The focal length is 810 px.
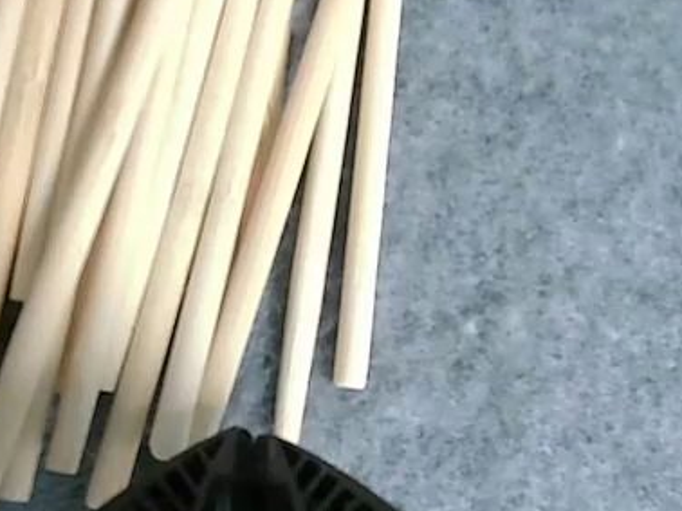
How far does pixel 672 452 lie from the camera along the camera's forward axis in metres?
0.161

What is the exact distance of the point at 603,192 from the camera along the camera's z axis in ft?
0.535

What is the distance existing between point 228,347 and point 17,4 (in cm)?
6.4

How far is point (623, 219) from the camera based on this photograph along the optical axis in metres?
0.164

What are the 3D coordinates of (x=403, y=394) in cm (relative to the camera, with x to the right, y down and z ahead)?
(1.1, 2.5, 14.6)

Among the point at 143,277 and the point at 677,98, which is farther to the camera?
the point at 677,98

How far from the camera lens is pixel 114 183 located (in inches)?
5.23

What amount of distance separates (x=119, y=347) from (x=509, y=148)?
0.267ft

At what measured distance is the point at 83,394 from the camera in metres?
0.126

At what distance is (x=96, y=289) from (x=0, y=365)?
0.064 ft

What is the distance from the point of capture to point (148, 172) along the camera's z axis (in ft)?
0.436

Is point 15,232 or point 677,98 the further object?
point 677,98

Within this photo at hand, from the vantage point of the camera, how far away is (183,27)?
0.139 m

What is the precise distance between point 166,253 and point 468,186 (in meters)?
0.058

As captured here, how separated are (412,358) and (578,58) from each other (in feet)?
0.226

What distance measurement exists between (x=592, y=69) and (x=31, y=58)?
105mm

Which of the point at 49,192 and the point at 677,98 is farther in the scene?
the point at 677,98

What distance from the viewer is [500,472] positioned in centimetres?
15.0

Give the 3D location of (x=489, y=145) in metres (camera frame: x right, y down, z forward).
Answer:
(0.028, -0.021, 0.157)

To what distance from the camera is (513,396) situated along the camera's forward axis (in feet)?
0.499

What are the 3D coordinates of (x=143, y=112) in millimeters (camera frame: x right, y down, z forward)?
(-33, -23, 135)
